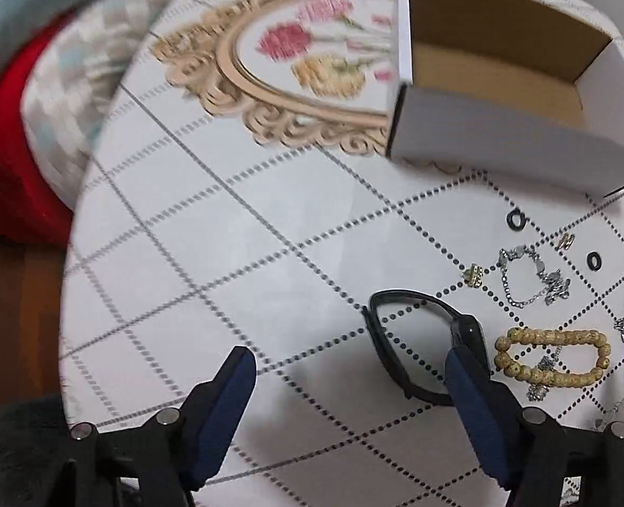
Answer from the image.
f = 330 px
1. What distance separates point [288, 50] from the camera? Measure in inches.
8.6 in
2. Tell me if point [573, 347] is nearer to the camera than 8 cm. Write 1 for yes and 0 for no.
0
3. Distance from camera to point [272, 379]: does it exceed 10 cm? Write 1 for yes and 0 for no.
1
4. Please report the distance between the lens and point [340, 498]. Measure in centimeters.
15.5 cm
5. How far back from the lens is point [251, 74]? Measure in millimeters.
216 mm
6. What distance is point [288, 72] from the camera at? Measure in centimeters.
21.3 cm
